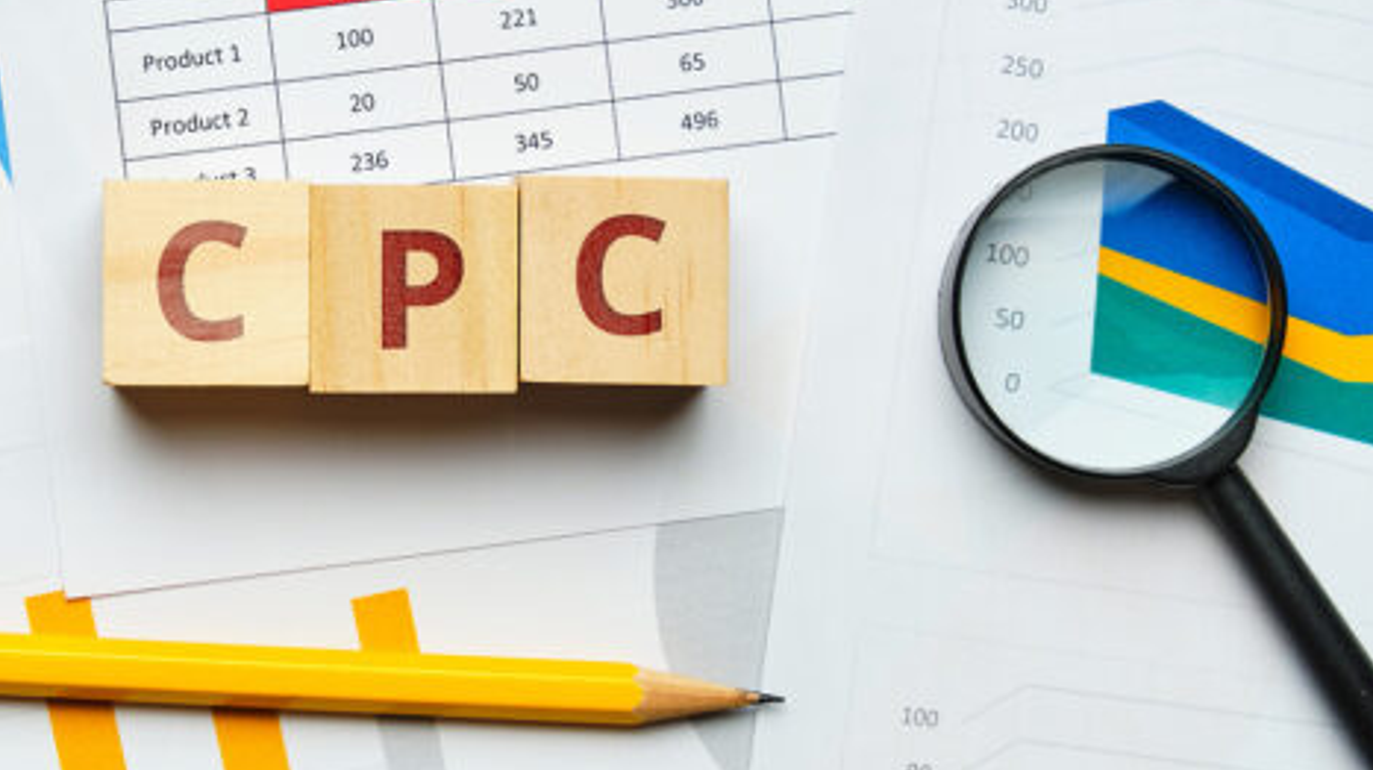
**Question:** For the letter c block at pixel (207, 286), is its width over 4 centimeters?
**Answer:** nope

**Question:** For the wooden block at pixel (413, 289), is its width over 1.1 centimeters?
**Answer:** yep

